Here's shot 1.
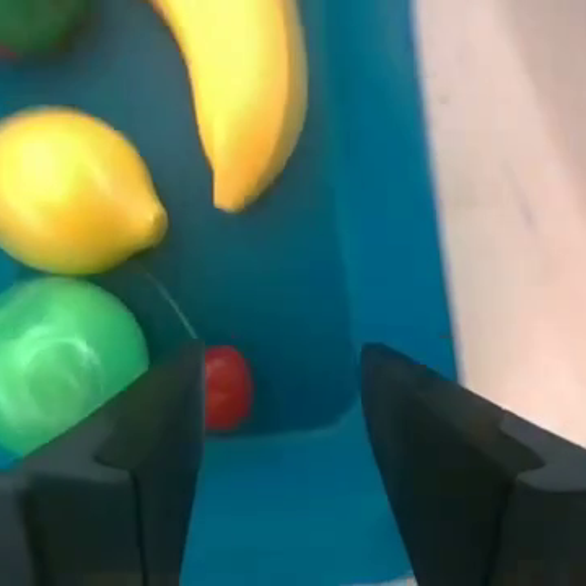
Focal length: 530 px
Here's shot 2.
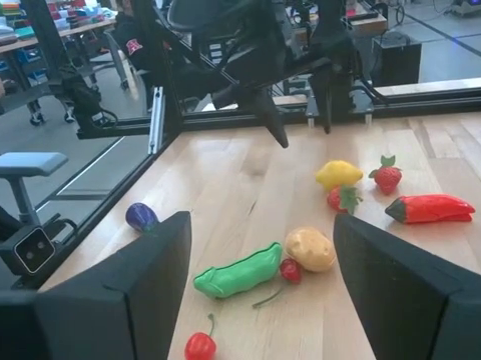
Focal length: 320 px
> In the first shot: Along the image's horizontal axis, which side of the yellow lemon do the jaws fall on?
right
